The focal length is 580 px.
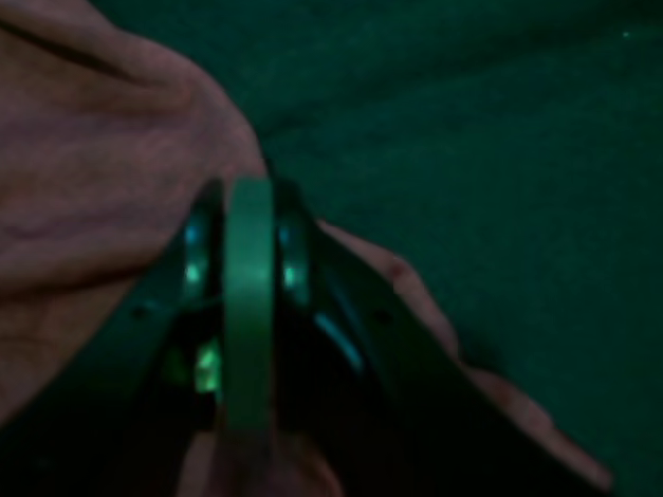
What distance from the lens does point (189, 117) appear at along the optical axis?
0.471 ft

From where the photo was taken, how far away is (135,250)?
14.0 cm

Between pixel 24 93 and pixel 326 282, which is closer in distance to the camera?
pixel 326 282

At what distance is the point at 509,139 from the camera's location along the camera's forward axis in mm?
151

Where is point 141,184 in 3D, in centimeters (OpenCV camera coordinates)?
(-4.8, -1.6, 14.2)

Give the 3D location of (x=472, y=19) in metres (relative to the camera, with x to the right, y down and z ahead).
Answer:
(0.034, -0.057, 0.152)

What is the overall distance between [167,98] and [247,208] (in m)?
0.061

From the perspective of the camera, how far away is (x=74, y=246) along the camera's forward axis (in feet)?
0.457

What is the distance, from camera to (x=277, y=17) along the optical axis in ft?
0.486

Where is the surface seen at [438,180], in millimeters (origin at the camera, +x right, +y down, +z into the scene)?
(26, -17, 149)

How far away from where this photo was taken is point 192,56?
14.6 cm

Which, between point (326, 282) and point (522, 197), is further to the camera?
point (522, 197)

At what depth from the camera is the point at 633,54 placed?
6.08 inches

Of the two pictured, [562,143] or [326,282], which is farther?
[562,143]

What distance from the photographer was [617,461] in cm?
14.8

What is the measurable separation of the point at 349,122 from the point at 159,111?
4.8cm

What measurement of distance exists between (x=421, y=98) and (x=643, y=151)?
0.183ft

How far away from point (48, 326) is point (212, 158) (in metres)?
0.060

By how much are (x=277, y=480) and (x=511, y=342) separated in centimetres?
6.6

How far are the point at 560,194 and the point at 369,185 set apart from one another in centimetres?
4.7

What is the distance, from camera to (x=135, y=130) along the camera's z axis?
0.143 meters
